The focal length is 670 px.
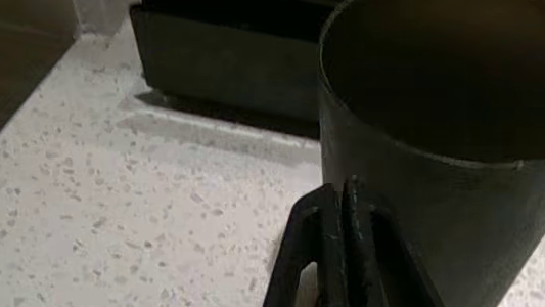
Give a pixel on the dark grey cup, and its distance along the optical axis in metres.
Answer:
(469, 119), 0.201 metres

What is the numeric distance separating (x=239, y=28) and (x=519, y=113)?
0.123m

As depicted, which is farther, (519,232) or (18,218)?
(18,218)

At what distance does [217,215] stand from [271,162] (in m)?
0.038

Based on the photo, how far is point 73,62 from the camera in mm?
349

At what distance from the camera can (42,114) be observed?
0.322 meters

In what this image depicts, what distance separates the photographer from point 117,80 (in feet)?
1.108

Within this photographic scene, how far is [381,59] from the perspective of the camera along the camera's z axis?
192 mm

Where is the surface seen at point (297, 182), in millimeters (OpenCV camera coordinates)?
(10, 13, 288)

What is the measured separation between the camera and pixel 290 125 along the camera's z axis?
312 millimetres

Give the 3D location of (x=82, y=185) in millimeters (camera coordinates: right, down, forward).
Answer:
(-82, 14, 289)

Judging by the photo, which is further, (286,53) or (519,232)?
(286,53)

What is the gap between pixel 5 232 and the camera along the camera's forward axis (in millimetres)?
271

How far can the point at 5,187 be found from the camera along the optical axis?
28.9 cm

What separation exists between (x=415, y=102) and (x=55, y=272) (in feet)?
0.499

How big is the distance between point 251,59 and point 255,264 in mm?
85

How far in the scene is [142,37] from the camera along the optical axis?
29.1cm
